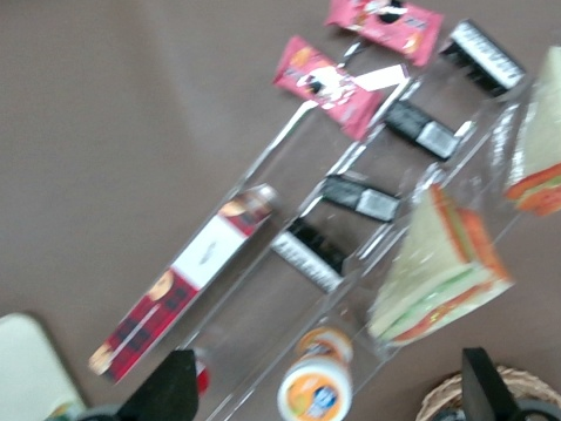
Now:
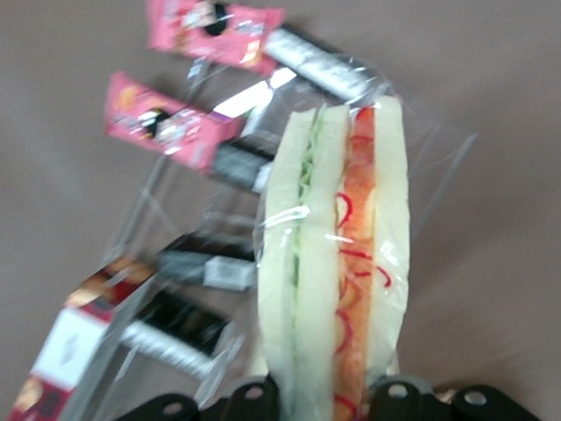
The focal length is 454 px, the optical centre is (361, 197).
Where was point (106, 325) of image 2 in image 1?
[245, 237]
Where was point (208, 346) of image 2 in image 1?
[337, 267]
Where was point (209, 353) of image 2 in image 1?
[339, 272]
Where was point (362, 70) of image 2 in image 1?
[518, 67]
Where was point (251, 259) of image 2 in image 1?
[396, 197]
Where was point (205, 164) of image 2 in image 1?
[353, 123]
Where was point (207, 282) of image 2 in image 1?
[358, 208]
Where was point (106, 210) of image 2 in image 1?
[237, 151]
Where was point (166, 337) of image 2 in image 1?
[307, 251]
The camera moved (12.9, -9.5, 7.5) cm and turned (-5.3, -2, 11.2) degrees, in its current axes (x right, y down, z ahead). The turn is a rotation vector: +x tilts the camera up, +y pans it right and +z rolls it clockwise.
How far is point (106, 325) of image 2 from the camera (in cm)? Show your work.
Match in image 1: (245, 237)
Lens distortion: small
With the camera's turn undone = (245, 237) rotated by (5.3, 2, -11.2) degrees = (268, 215)
Shift in x = 268 - 106 = 162 px
Pixels from centre = 268 - 361 = -93 px
Depth = (focal length * move right - pixels from centre * move ahead) / shift = (454 * 12.9 - (-93) * 7.5) / 162 = (5856.6 - (-697.5)) / 162 = 6554.1 / 162 = 40.5 cm
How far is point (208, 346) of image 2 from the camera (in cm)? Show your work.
Match in image 1: (337, 267)
Lens distortion: small
With the camera's turn undone = (337, 267) rotated by (5.3, 2, -11.2) degrees = (363, 226)
Shift in x = 363 - 208 = 155 px
Pixels from centre = 363 - 361 = 2 px
Depth = (focal length * move right - pixels from centre * move ahead) / shift = (454 * 12.9 - 2 * 7.5) / 155 = (5856.6 - 15) / 155 = 5841.6 / 155 = 37.7 cm
